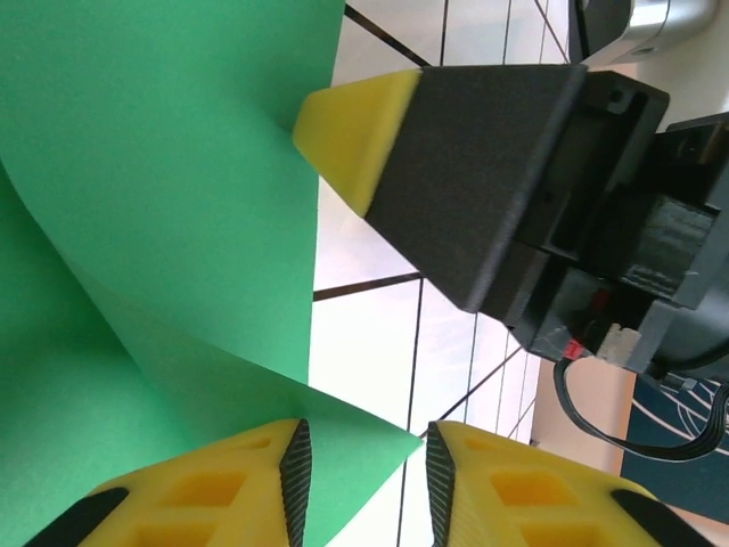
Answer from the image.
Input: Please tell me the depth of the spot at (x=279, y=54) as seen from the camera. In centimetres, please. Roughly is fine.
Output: approximately 13 cm
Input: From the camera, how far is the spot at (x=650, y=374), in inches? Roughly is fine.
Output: approximately 5 in
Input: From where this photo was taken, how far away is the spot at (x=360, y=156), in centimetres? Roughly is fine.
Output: approximately 11 cm
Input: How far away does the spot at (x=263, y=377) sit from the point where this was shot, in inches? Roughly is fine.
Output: approximately 4 in
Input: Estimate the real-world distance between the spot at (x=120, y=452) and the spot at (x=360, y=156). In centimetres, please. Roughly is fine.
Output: approximately 9 cm
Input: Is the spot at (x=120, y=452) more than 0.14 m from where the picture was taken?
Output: no
